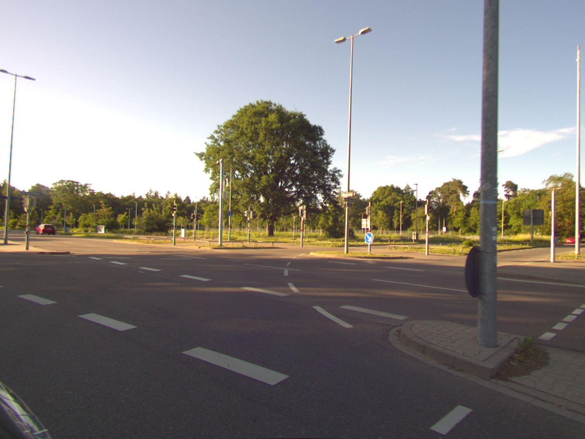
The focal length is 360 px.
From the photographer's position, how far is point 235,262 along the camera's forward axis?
15083mm

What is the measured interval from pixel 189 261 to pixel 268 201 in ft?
112

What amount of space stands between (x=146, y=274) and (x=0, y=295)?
3789 mm

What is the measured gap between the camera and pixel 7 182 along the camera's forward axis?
88.2 feet

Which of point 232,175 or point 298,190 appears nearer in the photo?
point 232,175

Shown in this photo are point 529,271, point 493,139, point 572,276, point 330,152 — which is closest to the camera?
point 493,139

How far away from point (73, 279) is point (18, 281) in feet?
4.35

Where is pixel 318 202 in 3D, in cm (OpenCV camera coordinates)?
(404, -258, 5673)

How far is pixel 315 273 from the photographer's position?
38.2ft

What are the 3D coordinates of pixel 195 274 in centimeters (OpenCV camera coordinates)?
(-292, 161, 1113)

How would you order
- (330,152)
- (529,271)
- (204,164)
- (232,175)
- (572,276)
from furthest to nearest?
(204,164), (330,152), (232,175), (529,271), (572,276)

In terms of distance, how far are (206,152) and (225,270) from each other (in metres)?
46.2

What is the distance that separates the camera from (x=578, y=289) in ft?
29.6

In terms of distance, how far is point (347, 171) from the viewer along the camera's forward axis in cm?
2031

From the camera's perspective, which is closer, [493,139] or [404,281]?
[493,139]

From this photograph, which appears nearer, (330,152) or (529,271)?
(529,271)

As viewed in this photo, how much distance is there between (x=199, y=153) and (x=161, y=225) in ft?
41.8

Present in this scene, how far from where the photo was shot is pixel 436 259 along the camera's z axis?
19.6 metres

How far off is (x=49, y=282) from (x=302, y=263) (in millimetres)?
8513

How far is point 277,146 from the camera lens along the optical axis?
5184cm

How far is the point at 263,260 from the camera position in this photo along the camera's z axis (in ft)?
53.9

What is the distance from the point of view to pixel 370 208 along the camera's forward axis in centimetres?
2604

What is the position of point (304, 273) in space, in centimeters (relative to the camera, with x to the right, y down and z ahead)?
(37, 167, 1153)
